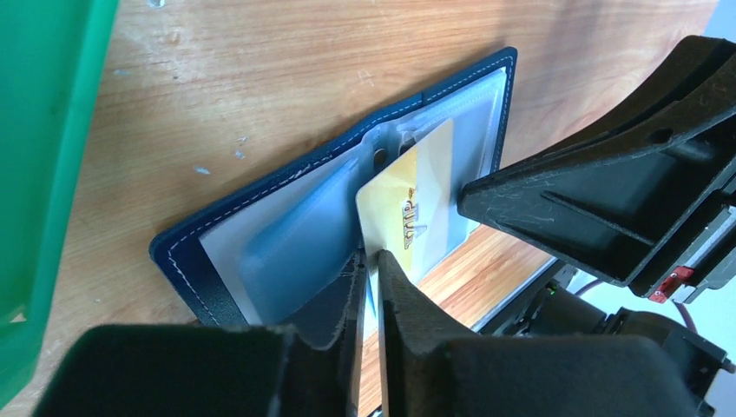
The spot at pixel column 137, row 263 appears at a camera distance of 10 cm.
The depth of the spot at pixel column 629, row 154 is 14 cm.
The Euclidean distance from the spot at pixel column 629, row 154 to the spot at pixel column 216, row 240 measures 15 cm.
From where the picture was taken, the spot at pixel column 34, row 398 is about 3 cm away.
In this image, the depth of the spot at pixel column 389, row 107 is roughly 13 cm.
The distance separating the spot at pixel column 389, row 107 and the spot at pixel column 711, row 228 is roughly 13 cm.
Looking at the spot at pixel column 711, row 228 and the spot at pixel column 216, row 240, what sits nearer the lens is the spot at pixel column 216, row 240.
